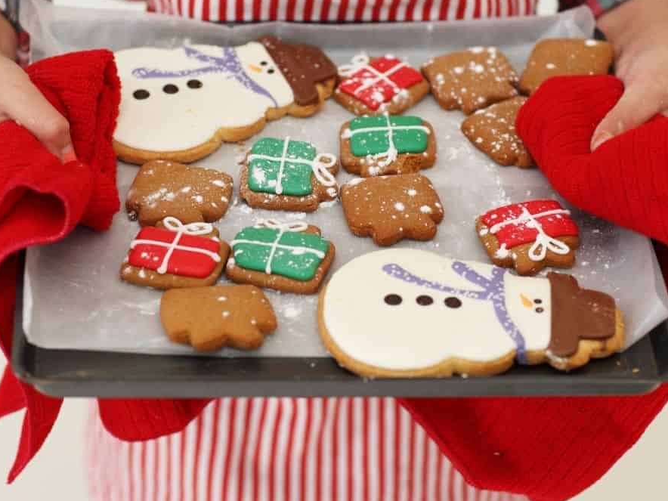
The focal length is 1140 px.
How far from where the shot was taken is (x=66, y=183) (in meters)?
0.60

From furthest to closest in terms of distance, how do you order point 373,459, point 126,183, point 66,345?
point 373,459, point 126,183, point 66,345

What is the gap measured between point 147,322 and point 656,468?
3.56 feet

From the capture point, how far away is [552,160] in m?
0.71

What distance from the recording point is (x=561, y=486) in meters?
0.71

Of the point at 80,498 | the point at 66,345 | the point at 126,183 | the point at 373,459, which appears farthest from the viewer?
the point at 80,498

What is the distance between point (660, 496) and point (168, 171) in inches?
40.5

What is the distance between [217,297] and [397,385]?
110 mm

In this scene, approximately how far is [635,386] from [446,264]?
0.42 feet

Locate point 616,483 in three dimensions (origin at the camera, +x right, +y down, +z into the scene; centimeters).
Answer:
(38, 31, 153)

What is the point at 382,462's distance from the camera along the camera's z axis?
93cm

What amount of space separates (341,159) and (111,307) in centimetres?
20

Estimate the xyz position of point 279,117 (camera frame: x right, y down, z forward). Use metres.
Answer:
(-0.04, -0.09, 0.80)

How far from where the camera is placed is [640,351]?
0.63m

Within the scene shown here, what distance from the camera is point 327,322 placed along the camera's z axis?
619 mm

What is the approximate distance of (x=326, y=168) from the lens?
0.74m

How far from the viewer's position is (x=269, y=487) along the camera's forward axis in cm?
94

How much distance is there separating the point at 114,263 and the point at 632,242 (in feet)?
1.02

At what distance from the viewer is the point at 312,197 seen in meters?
0.72

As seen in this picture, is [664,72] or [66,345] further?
[664,72]

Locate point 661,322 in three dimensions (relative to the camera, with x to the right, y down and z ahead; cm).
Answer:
(18, 4, 64)

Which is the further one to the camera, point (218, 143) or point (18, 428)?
point (18, 428)

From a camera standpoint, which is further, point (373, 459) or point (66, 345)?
point (373, 459)
